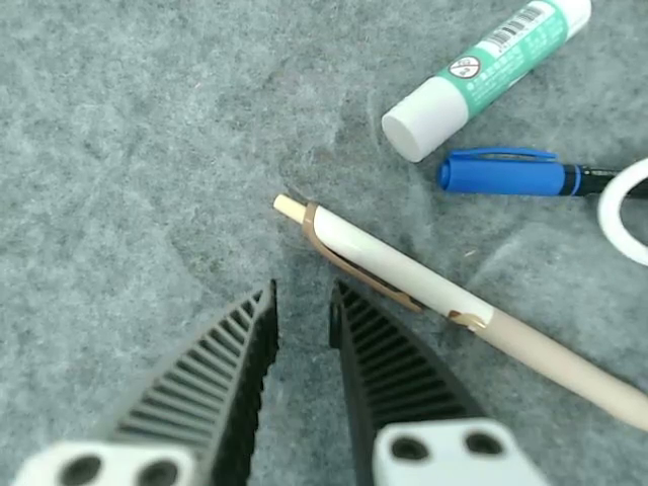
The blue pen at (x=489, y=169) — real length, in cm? 6.0 centimetres
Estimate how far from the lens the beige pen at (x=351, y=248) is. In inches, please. 6.0 inches
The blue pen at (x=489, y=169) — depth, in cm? 16.0 centimetres
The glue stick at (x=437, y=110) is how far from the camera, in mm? 156 millimetres
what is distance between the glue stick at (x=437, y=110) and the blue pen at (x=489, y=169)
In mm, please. 27 millimetres
